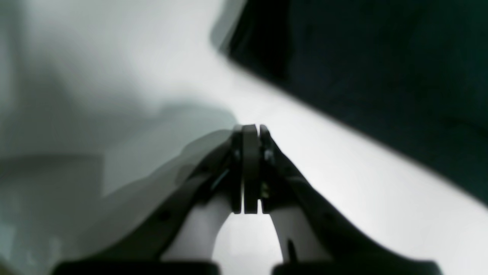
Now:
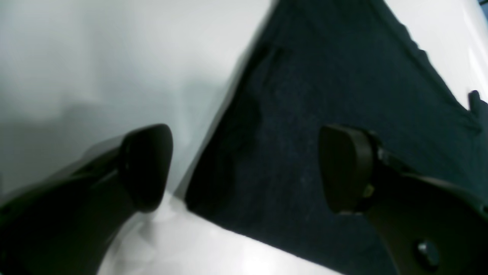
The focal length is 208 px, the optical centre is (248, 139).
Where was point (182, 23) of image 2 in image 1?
out of view
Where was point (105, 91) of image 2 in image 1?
out of view
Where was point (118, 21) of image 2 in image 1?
out of view
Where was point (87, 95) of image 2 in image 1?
out of view
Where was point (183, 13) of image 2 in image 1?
out of view
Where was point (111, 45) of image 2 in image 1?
out of view
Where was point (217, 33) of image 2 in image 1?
out of view
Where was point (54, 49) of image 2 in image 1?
out of view
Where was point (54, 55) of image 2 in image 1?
out of view
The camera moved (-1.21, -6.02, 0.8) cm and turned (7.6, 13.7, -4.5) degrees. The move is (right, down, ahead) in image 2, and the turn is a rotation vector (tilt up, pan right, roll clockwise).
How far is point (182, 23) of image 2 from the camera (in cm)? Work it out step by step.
Same point in image 1: out of view, so can't triangulate
Depth by eye ≈ 13.6 cm
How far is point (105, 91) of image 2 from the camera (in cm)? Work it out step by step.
Same point in image 1: out of view, so can't triangulate
Depth by eye ≈ 11.3 cm
